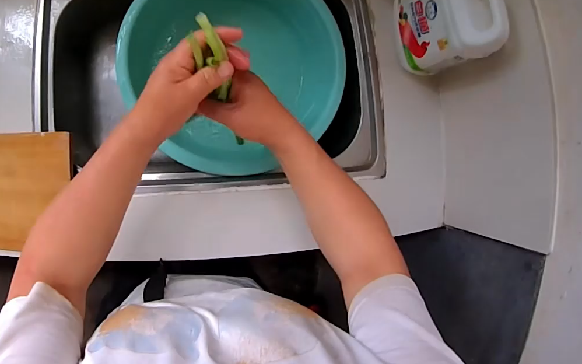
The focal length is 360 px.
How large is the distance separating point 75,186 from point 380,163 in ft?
1.59

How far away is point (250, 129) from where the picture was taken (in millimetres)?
395

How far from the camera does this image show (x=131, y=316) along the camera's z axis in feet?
0.95

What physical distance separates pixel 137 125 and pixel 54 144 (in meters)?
0.26

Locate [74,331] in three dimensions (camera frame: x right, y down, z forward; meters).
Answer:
(-0.185, 0.146, 0.263)

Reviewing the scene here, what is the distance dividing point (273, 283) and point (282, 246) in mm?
893

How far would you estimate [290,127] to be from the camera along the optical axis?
1.316 ft

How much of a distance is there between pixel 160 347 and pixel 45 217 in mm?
170

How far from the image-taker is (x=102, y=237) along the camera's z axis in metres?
0.33

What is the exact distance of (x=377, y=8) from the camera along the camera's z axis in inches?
23.45

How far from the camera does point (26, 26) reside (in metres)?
0.43

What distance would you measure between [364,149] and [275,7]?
0.29 metres

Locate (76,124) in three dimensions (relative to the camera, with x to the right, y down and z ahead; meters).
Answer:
(-0.446, -0.115, 0.646)

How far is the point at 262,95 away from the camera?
0.39 m

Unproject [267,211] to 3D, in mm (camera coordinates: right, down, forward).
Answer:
(-35, 46, 559)

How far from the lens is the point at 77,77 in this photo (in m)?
0.62

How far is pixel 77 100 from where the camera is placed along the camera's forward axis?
0.63 metres
